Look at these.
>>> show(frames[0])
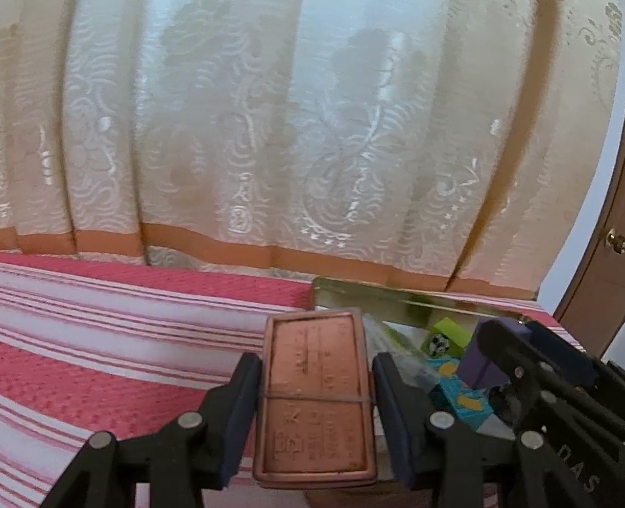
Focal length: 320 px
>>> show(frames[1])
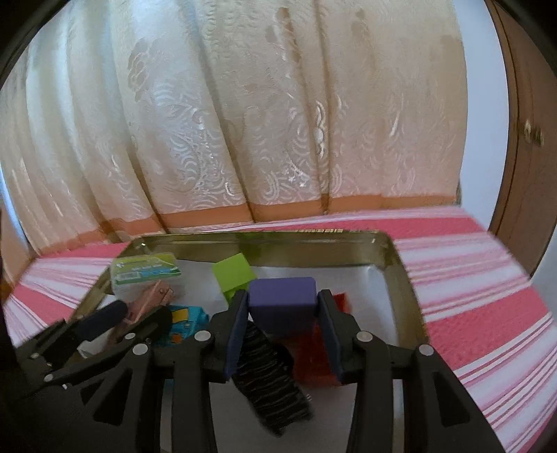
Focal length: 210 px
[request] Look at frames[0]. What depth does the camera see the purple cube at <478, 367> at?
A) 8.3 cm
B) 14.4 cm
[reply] B) 14.4 cm
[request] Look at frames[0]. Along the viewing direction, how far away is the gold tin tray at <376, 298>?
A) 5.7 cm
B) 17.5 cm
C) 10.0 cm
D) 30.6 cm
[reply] D) 30.6 cm
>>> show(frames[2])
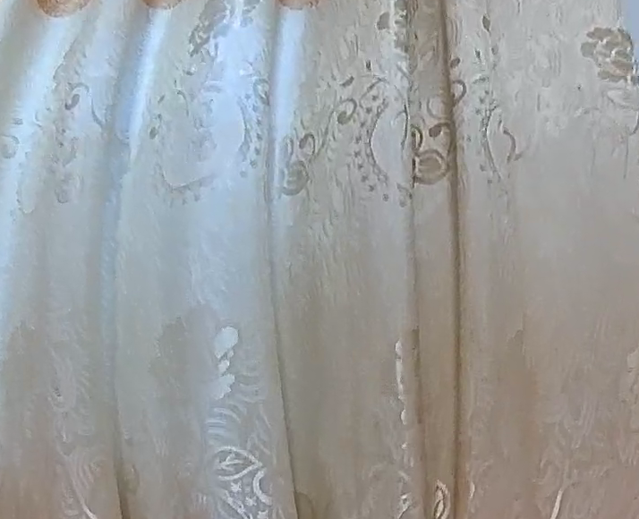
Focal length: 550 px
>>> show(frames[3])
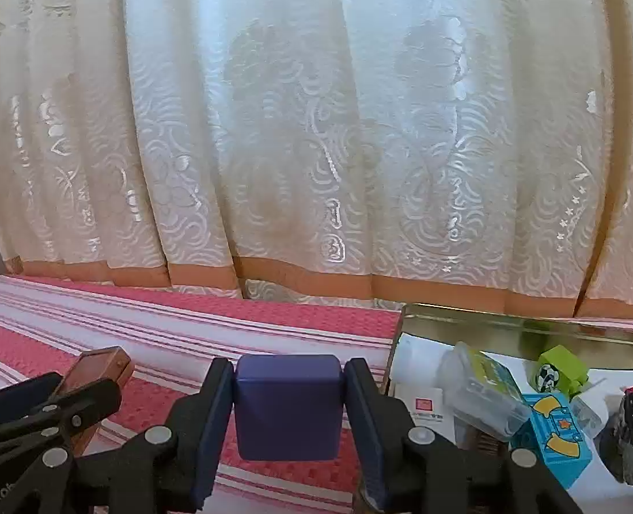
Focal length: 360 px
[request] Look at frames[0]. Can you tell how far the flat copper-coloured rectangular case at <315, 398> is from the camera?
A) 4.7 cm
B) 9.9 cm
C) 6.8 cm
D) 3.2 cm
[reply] B) 9.9 cm
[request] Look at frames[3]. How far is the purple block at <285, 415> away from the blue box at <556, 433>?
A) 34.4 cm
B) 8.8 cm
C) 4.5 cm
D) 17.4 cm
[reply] D) 17.4 cm
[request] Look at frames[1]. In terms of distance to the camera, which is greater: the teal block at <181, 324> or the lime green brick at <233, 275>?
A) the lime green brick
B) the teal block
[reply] A) the lime green brick
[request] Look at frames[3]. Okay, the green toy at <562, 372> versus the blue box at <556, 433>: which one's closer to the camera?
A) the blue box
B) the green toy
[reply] A) the blue box
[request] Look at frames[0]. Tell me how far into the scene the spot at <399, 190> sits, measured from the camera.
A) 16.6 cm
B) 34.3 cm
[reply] B) 34.3 cm
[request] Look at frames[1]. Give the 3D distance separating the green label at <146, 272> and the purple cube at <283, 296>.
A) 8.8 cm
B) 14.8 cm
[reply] B) 14.8 cm
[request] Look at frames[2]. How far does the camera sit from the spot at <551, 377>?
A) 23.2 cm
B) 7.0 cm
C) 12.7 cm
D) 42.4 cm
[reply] D) 42.4 cm
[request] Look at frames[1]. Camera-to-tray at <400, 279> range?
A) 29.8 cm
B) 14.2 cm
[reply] B) 14.2 cm
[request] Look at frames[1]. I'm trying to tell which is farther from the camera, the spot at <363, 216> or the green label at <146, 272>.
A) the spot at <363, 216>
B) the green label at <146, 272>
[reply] A) the spot at <363, 216>
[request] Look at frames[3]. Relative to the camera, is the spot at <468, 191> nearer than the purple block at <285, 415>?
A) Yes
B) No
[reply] B) No
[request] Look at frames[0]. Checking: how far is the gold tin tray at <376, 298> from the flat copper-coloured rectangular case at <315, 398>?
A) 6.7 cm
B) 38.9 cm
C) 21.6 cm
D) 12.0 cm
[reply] C) 21.6 cm
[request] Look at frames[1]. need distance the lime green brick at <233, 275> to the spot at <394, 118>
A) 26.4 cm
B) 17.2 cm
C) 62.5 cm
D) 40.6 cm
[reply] A) 26.4 cm
